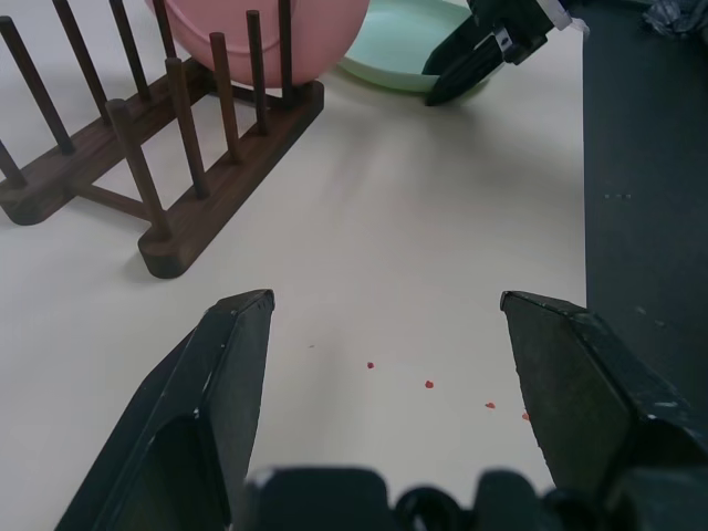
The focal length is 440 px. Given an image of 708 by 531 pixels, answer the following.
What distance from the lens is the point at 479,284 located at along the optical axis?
0.778 feet

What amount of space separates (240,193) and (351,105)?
0.140m

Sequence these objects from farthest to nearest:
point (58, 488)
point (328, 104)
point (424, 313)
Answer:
point (328, 104)
point (424, 313)
point (58, 488)

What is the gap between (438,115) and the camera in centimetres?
34.6

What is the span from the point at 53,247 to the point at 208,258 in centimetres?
8.4

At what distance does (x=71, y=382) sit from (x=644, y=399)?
0.684 ft

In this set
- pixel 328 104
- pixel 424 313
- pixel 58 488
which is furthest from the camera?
pixel 328 104

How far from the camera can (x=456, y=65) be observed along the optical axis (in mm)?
335

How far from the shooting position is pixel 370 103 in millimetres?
350

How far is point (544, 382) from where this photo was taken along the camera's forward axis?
3.31 inches

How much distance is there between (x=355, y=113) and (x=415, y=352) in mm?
209

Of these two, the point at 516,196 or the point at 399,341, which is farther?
the point at 516,196

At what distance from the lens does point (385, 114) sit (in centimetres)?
34.1

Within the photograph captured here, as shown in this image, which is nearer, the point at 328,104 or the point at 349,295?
the point at 349,295

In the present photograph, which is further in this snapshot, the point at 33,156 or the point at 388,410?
the point at 33,156

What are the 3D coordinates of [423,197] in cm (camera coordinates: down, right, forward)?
(-4.4, 4.4, 28.1)

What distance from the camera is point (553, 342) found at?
3.19 inches

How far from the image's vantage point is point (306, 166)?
29.2cm

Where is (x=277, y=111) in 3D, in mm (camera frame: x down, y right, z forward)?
(-108, -54, 302)

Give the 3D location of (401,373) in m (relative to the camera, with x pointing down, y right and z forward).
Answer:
(0.049, 0.021, 0.199)

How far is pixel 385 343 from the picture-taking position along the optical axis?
209 mm

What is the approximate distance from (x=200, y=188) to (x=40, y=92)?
94 millimetres
